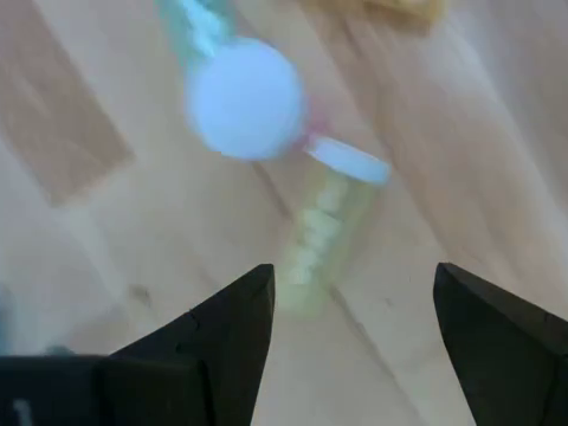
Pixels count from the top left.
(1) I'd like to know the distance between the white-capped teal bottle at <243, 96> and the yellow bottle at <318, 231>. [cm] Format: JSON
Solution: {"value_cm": 7.7}
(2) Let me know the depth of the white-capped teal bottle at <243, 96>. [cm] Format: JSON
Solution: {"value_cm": 8.6}
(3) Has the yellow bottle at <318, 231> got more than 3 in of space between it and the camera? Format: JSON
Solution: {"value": true}
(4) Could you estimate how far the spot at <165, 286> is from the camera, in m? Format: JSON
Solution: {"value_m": 0.172}
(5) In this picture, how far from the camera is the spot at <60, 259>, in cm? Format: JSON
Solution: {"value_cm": 18.1}
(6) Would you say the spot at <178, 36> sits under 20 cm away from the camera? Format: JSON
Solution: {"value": true}
